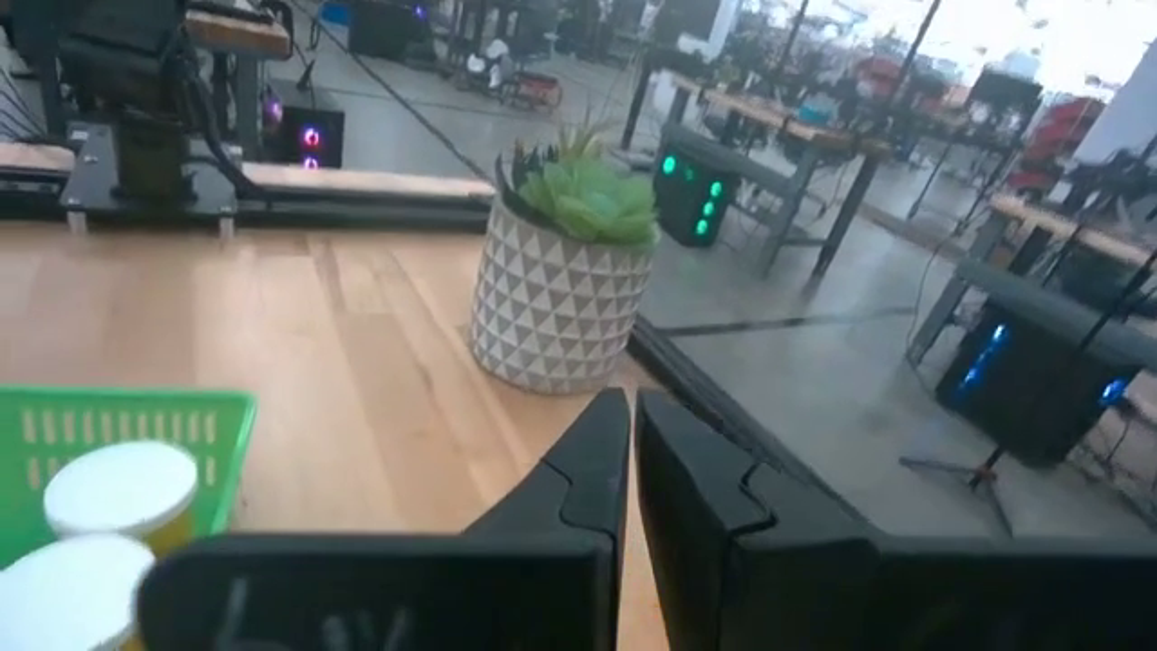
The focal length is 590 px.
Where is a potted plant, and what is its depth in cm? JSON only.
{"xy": [572, 232], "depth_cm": 39.6}
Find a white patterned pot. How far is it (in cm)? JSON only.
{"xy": [561, 286], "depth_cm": 40.9}
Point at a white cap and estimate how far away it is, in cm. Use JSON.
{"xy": [122, 489], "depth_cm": 22.0}
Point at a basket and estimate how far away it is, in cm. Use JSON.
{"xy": [58, 422], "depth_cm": 26.2}
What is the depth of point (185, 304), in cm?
43.7
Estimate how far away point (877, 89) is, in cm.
363.3
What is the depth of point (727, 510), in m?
0.06
